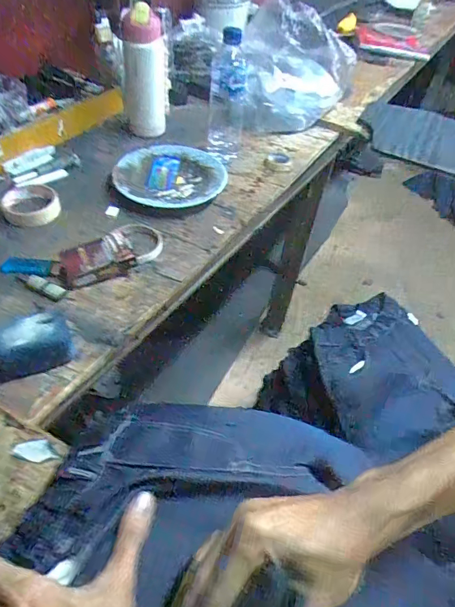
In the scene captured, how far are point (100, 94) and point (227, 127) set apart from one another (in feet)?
0.937

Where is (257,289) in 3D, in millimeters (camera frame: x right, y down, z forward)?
(112, -51, 1566)

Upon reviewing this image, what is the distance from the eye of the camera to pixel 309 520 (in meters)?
0.279

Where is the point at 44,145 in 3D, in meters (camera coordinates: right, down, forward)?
(-0.337, -0.291, 0.783)

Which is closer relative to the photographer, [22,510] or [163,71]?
[22,510]

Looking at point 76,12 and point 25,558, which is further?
point 76,12

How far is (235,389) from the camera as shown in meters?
1.498

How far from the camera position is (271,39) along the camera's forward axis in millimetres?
890

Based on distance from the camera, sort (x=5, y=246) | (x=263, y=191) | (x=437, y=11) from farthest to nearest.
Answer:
(x=437, y=11)
(x=263, y=191)
(x=5, y=246)

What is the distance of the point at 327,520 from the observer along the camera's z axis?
0.279 m

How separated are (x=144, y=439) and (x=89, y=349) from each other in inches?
6.39

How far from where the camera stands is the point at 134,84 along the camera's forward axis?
0.863m

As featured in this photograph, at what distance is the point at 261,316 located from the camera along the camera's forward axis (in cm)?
157.3

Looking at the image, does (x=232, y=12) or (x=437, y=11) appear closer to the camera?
(x=232, y=12)

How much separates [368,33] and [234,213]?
1199 millimetres

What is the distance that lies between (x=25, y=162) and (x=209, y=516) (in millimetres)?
691

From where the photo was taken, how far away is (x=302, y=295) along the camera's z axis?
1809 mm

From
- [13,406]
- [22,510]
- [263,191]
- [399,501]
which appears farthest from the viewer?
[263,191]

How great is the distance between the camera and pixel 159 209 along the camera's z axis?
698 millimetres

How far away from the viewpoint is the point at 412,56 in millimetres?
1478

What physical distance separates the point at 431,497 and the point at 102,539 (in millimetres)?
240

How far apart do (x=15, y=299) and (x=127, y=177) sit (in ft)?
0.974

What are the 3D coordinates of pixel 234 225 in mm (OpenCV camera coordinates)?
(12, -130, 702)
